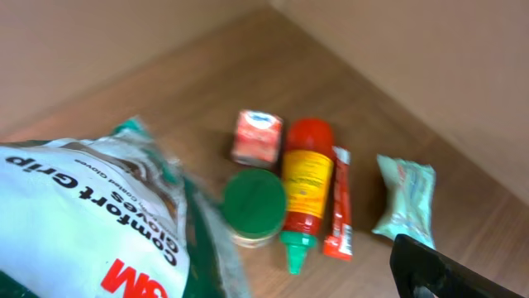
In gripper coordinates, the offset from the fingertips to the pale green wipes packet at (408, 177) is 7 inches to the right, 4 inches down and 9 inches forward.
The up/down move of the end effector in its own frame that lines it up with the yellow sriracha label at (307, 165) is 3 inches down.
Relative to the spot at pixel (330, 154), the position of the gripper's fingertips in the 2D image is lower.
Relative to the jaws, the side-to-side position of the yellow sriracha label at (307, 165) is 2 inches to the right.
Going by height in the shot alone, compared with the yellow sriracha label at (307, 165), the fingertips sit lower.
